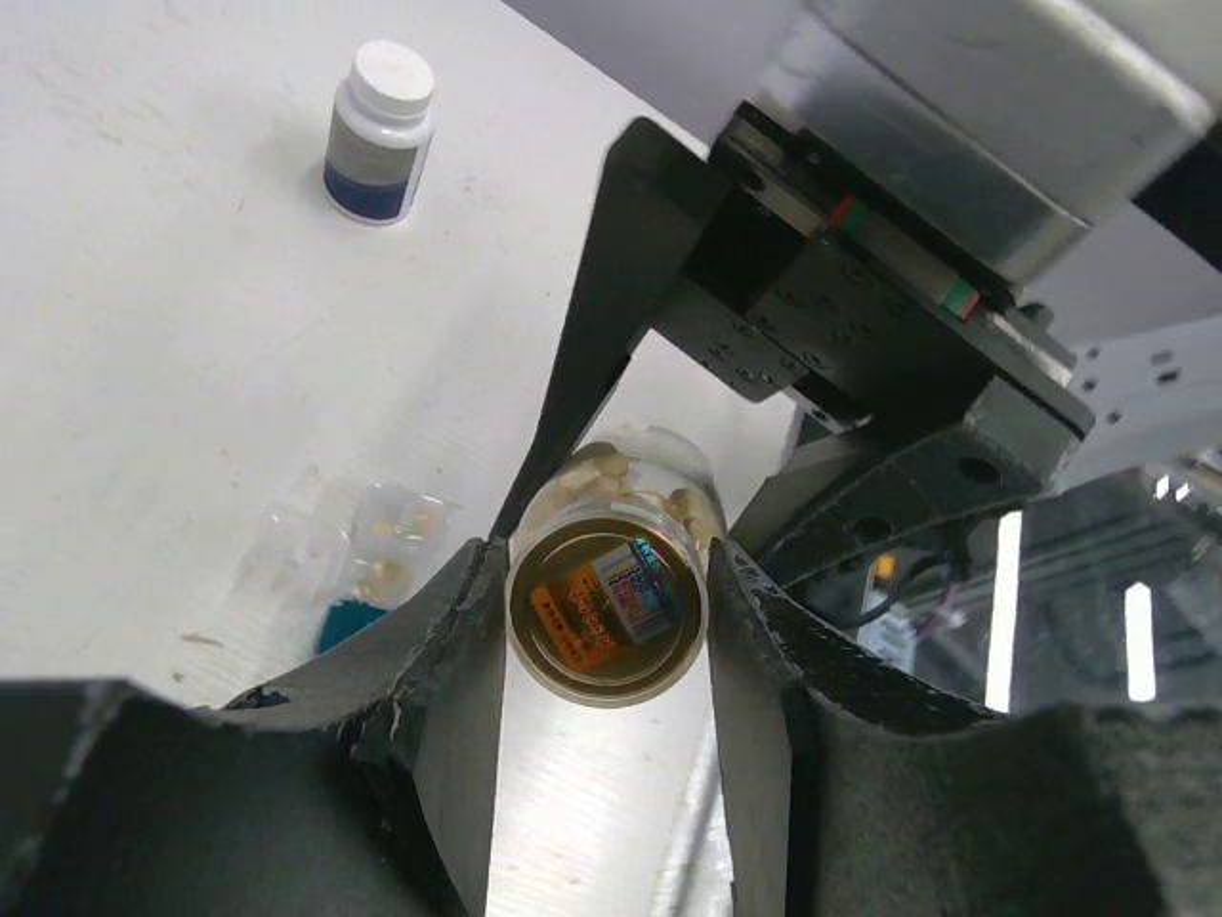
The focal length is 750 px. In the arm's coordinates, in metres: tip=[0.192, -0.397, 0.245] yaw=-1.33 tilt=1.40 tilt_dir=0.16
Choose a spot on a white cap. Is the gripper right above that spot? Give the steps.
White cap: at (392, 77)
Going straight down, the gripper lands at: (612, 556)
Offset right in the picture ≈ -0.063 m
Offset up in the picture ≈ 0.281 m
Picture right, in the arm's axes = (cos(yaw), sin(yaw)) = (cos(-1.33), sin(-1.33)) = (0.238, -0.971)
Picture up, in the arm's axes = (-sin(yaw), cos(yaw)) = (0.971, 0.238)
Move = offset right · picture right + offset up · picture up = -0.063 · (0.238, -0.971) + 0.281 · (0.971, 0.238) = (0.258, 0.128) m
Target = tip + move = (0.192, -0.397) + (0.258, 0.128) = (0.450, -0.269) m
Length of the move = √(0.258² + 0.128²) = 0.288 m
Lined up (within 0.02 m)? 0.288 ≥ 0.02, so no
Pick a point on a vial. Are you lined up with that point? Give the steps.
Vial: at (379, 142)
Going straight down, the gripper lands at: (612, 556)
Offset right in the picture ≈ -0.062 m
Offset up in the picture ≈ 0.263 m
Picture right, in the arm's axes = (cos(yaw), sin(yaw)) = (cos(-1.33), sin(-1.33)) = (0.238, -0.971)
Picture up, in the arm's axes = (-sin(yaw), cos(yaw)) = (0.971, 0.238)
Move = offset right · picture right + offset up · picture up = -0.062 · (0.238, -0.971) + 0.263 · (0.971, 0.238) = (0.241, 0.123) m
Target = tip + move = (0.192, -0.397) + (0.241, 0.123) = (0.433, -0.274) m
Length of the move = √(0.241² + 0.123²) = 0.271 m
Lined up (within 0.02 m)? 0.271 ≥ 0.02, so no
